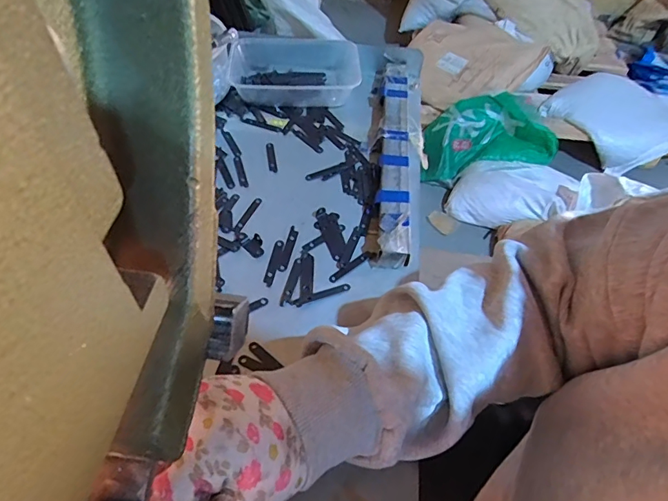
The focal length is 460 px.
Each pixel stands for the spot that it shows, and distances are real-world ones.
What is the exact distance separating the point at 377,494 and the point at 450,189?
1.521 meters

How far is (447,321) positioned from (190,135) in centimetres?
21.4

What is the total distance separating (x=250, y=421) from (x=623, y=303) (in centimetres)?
22.1

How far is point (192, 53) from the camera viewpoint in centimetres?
12.8

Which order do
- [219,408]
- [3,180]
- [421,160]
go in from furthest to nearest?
1. [421,160]
2. [219,408]
3. [3,180]

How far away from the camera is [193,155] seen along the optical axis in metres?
0.138

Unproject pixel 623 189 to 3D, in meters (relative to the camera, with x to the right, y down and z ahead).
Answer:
(0.930, -0.195, 1.479)

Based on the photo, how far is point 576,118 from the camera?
1808 mm

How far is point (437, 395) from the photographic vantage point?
289mm

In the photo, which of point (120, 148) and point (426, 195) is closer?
point (120, 148)

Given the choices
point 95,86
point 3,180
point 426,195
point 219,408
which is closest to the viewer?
point 3,180

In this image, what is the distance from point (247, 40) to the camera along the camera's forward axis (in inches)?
24.35

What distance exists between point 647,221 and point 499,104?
1.579 m

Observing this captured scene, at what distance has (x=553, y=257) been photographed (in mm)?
313

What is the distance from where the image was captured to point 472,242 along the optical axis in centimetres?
156.3

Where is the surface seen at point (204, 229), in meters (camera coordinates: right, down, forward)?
(-0.041, -0.007, 0.148)

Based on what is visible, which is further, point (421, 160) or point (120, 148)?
point (421, 160)

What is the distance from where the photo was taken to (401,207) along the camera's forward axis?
0.453 meters

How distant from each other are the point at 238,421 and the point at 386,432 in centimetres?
9.0

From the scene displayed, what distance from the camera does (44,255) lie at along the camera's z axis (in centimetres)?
7.8

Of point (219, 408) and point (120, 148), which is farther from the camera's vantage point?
point (219, 408)

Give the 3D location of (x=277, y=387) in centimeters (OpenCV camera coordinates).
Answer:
(-3.2, 7.8, 26.1)

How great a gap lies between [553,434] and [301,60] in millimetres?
555
